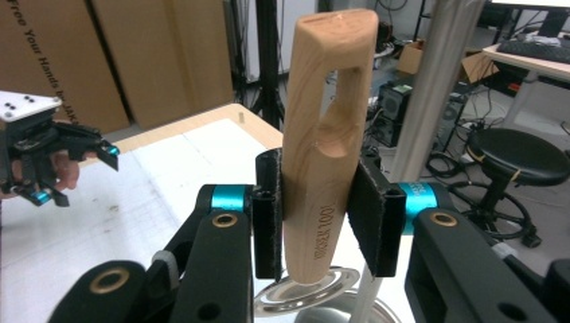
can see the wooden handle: Yes.
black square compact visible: No.
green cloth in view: No.
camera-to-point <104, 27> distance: 1.59 meters.
